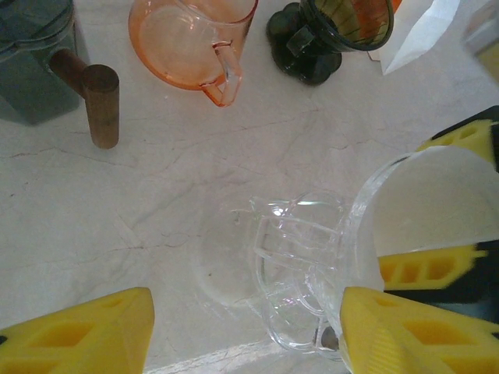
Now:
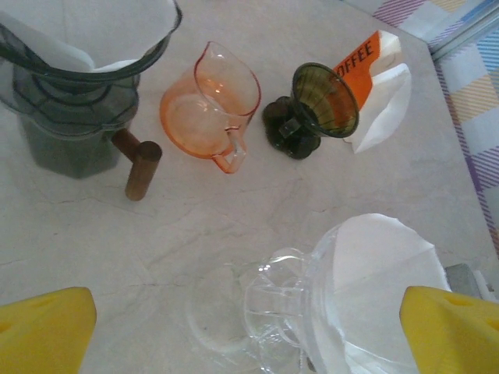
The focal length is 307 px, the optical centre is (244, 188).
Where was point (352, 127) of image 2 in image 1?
[383, 35]
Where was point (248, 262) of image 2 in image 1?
[255, 214]
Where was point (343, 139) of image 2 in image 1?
[370, 57]
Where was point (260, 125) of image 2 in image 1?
[264, 43]
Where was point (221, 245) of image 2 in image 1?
[220, 196]
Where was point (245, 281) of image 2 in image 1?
[252, 236]
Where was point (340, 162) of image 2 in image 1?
[365, 86]
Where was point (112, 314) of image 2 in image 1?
[94, 284]
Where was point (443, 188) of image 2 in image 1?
hidden
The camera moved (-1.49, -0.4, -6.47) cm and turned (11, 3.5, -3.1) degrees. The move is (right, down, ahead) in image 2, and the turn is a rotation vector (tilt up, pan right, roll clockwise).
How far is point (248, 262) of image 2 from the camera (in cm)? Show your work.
Match in image 1: (255, 214)
Lens distortion: small
With the camera's turn undone = (255, 214) rotated by (-11, -3.5, 3.1) degrees = (233, 275)
Shift in x = 233 - 248 = -15 px
Pixels from centre = 233 - 244 = -11 px
Depth = (focal length * move right - pixels from centre * move ahead) / shift = (307 * (-1.49) - (-11) * (-6.47)) / (-15) = (-457.43 - 71.17) / (-15) = -528.6 / (-15) = 35.2 cm
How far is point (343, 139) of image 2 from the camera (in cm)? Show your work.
Match in image 1: (370, 57)
Lens distortion: small
With the camera's turn undone = (370, 57) rotated by (-11, -3.5, 3.1) degrees = (347, 130)
Shift in y = 130 - 139 = -9 px, too small to triangulate
Estimated depth ~ 49.8 cm
